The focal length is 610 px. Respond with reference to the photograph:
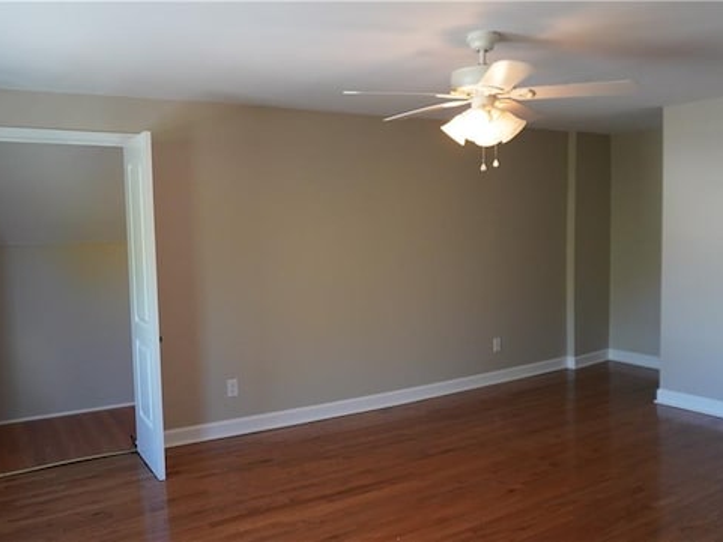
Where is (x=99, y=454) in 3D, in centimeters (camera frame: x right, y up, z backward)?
(-174, -122, -400)

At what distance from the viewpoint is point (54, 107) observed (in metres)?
3.66

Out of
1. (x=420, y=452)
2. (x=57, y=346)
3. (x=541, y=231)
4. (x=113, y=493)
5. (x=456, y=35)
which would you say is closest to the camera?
(x=456, y=35)

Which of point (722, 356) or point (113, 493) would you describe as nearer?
point (113, 493)

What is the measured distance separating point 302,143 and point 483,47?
201 centimetres

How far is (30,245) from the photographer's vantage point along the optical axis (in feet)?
15.4

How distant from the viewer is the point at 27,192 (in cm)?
421

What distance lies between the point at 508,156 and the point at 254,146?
2.53 m

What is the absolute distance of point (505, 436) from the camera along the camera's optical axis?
14.1 feet

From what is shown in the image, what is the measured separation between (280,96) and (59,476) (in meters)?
2.75

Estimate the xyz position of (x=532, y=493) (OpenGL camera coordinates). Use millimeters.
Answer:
(944, -1227, -3390)

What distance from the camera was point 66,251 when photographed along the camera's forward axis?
15.9ft

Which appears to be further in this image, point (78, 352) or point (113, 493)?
point (78, 352)

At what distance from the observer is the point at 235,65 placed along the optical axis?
10.4ft

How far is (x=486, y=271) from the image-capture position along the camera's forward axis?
559 centimetres

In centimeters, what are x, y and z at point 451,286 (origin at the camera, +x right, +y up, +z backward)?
(79, -13, -537)

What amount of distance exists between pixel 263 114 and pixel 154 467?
2472 mm

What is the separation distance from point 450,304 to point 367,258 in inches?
37.9

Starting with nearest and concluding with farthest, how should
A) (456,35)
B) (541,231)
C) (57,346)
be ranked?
(456,35) → (57,346) → (541,231)

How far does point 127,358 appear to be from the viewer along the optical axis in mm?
5113

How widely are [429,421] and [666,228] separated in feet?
7.89

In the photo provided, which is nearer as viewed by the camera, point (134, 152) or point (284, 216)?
point (134, 152)

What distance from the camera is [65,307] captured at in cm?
484
